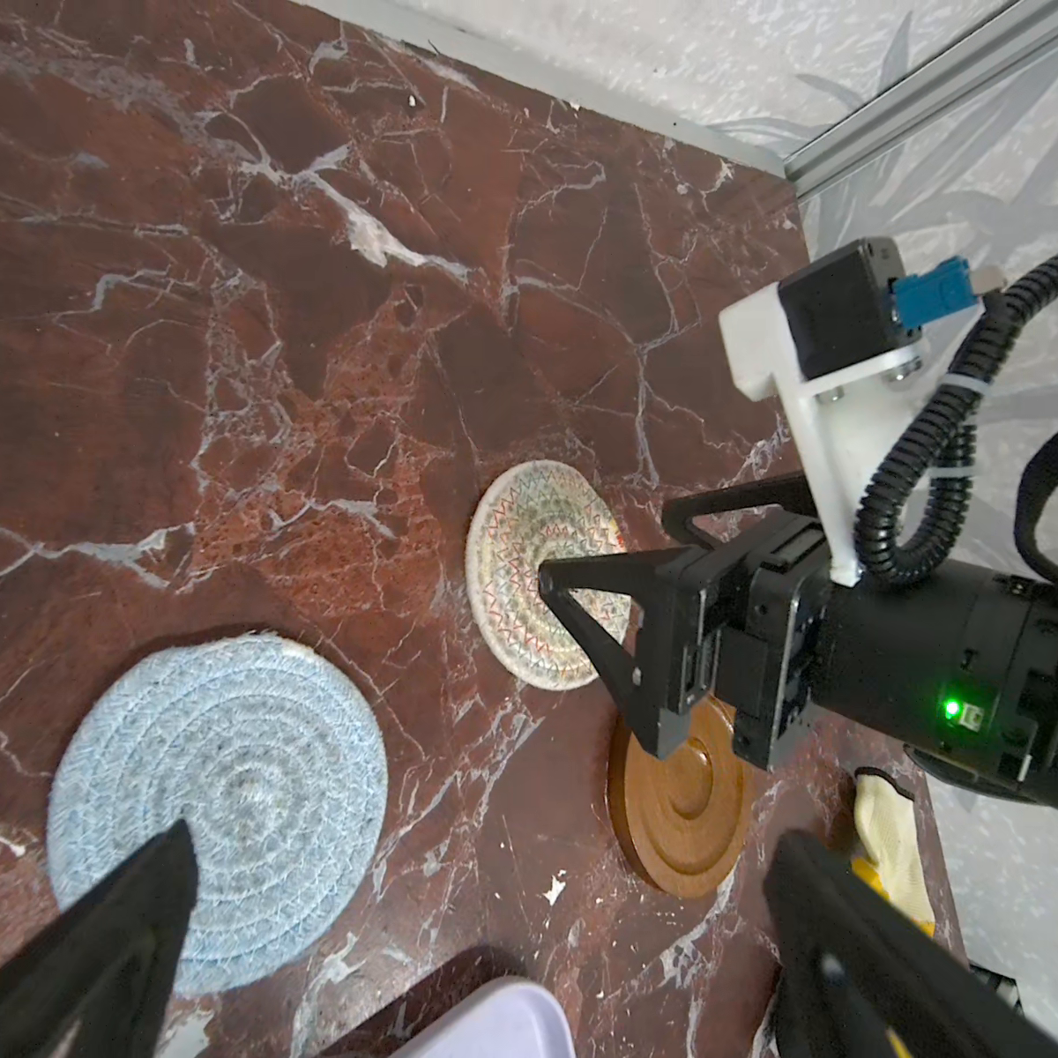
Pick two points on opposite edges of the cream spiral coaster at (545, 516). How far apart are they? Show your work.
Real span: about 10.4 cm
Edge pixels: (516, 674), (563, 464)
Span in pixels = sqrt((563 - 516)^2 + (674 - 464)^2) = 215 px
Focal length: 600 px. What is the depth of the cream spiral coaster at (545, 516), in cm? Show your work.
Depth = focal length * real span / span in pixels = 600 * 10.4 / 215 = 29.0 cm
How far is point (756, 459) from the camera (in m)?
0.428
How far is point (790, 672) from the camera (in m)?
0.183
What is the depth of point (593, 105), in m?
0.395
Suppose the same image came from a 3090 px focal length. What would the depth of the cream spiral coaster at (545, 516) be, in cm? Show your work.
Depth = focal length * real span / span in pixels = 3090 * 10.4 / 215 = 149.5 cm
